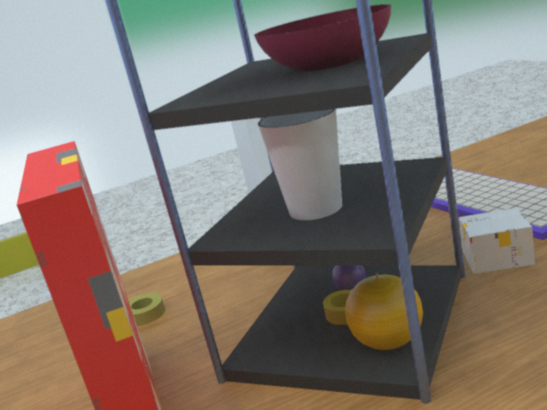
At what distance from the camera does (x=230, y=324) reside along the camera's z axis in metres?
0.836

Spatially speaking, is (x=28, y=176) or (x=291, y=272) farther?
(x=291, y=272)

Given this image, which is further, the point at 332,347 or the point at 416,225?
the point at 332,347

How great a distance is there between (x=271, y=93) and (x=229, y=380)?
33.8 centimetres

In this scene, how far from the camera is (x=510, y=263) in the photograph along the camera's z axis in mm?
811

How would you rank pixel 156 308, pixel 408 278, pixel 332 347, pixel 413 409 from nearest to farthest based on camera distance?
1. pixel 408 278
2. pixel 413 409
3. pixel 332 347
4. pixel 156 308

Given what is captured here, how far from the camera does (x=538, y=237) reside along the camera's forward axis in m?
0.868

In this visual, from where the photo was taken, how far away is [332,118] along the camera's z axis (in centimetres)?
64.0

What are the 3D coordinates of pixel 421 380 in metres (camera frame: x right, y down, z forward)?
(0.143, 0.169, 0.604)

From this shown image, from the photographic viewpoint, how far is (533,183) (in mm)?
1055

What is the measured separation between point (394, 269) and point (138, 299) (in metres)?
0.372

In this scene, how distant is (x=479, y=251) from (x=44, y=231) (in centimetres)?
54.0

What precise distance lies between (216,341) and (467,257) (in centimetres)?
35.3

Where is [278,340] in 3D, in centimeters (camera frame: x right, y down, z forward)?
(0.6, 16.1, 74.4)

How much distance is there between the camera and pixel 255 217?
713 millimetres

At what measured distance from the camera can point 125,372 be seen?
575 mm

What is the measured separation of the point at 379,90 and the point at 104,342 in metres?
0.324

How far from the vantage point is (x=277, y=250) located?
61.5 cm

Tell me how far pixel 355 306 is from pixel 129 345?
0.236 metres

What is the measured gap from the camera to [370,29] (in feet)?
1.607

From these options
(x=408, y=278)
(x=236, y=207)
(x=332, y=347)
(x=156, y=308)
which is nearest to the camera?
(x=408, y=278)

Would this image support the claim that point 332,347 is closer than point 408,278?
No

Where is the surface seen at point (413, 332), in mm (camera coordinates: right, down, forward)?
(130, 119, 585)
